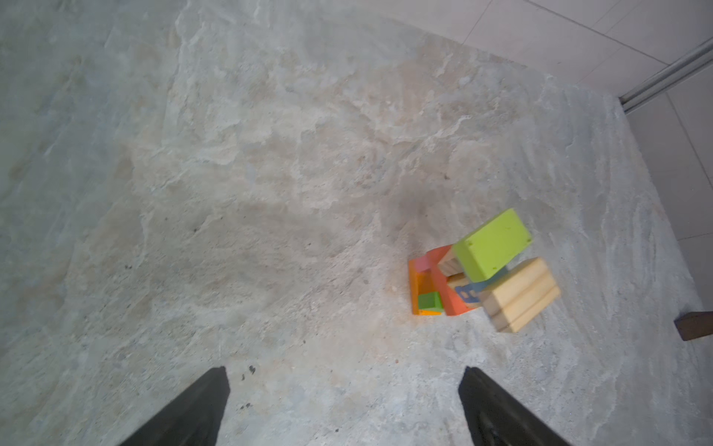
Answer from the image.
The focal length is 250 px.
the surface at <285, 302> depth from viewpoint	24.6 centimetres
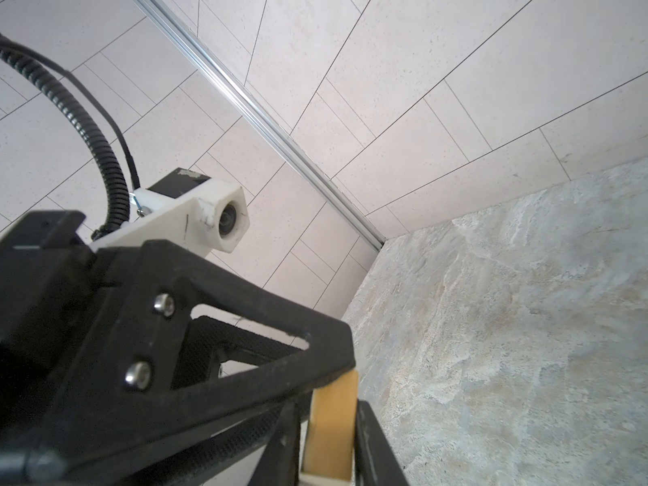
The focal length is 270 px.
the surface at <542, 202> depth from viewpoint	36.4 centimetres
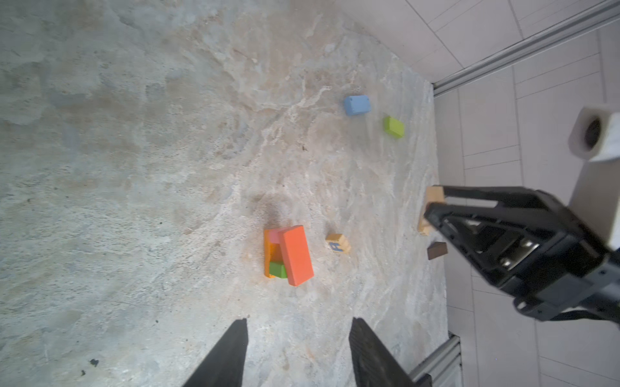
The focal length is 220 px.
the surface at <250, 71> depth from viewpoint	29.7 centimetres
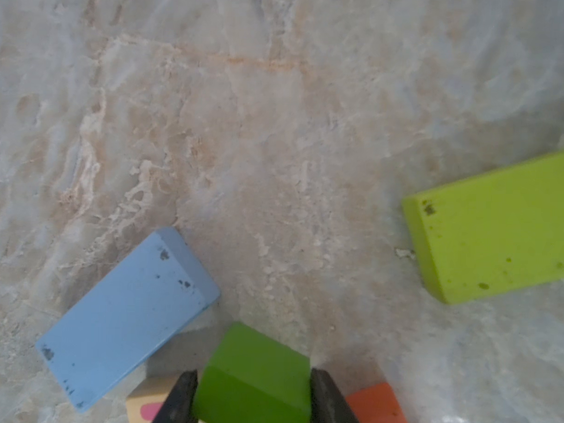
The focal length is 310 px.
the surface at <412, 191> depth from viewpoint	10.6 centimetres
